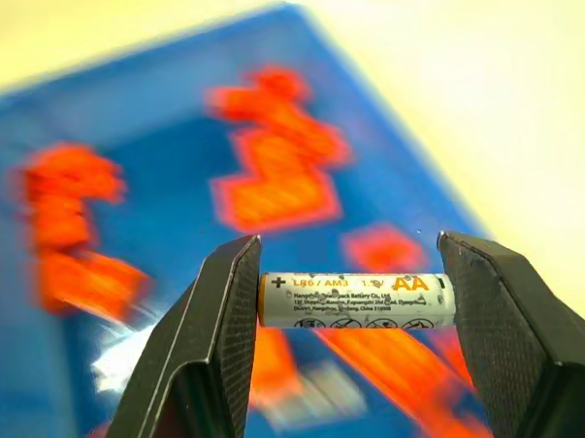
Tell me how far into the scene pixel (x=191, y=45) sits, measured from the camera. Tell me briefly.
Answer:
Pixel (x=191, y=45) lies at roughly 11.3 in from the camera.
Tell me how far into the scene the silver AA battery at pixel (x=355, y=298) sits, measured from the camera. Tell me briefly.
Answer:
The silver AA battery at pixel (x=355, y=298) lies at roughly 3.6 in from the camera.
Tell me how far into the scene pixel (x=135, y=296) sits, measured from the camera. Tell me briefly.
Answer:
Pixel (x=135, y=296) lies at roughly 8.2 in from the camera.
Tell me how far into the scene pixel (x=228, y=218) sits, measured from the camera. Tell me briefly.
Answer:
Pixel (x=228, y=218) lies at roughly 8.9 in from the camera.
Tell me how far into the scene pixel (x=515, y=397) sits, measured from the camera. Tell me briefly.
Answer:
Pixel (x=515, y=397) lies at roughly 2.5 in from the camera.
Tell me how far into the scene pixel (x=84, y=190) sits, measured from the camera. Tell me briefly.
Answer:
Pixel (x=84, y=190) lies at roughly 9.5 in from the camera.
